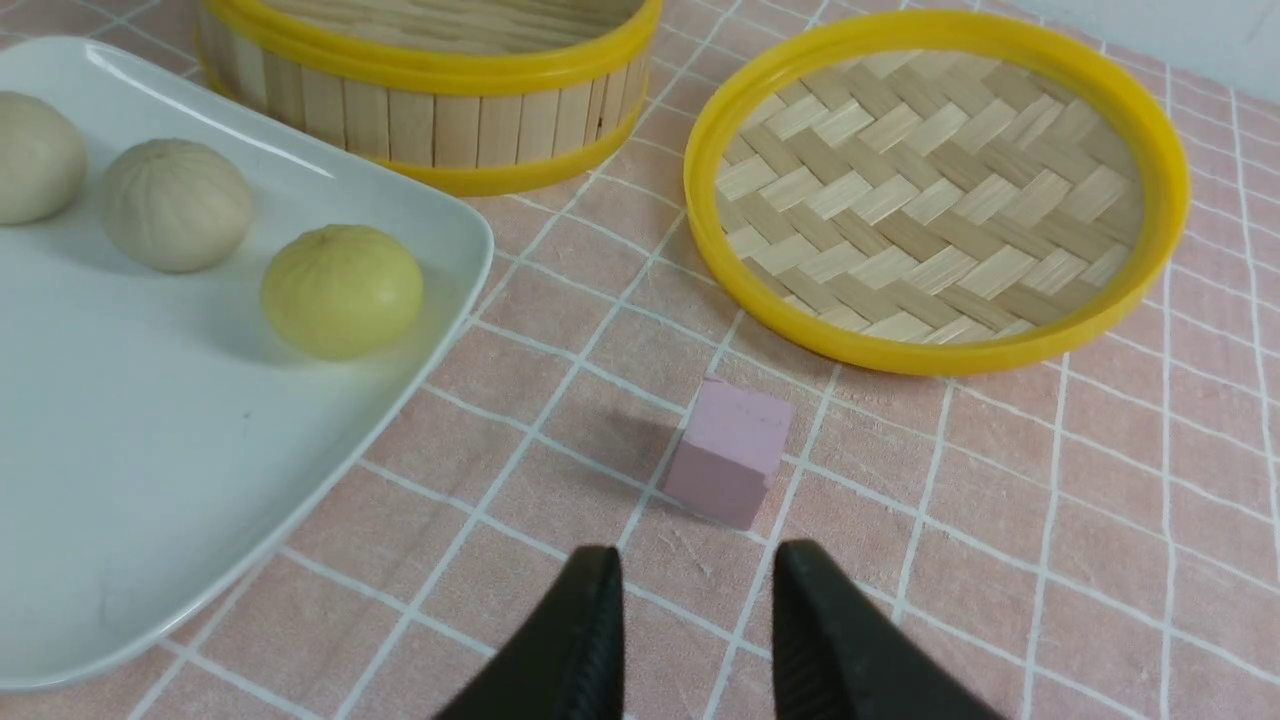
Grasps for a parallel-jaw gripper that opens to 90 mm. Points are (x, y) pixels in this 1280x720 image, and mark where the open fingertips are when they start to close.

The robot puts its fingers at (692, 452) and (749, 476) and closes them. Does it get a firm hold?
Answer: No

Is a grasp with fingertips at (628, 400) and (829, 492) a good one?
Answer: Yes

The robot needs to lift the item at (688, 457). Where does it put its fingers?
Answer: [[649, 437], [792, 492]]

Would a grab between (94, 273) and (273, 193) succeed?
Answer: Yes

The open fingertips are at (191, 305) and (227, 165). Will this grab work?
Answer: Yes

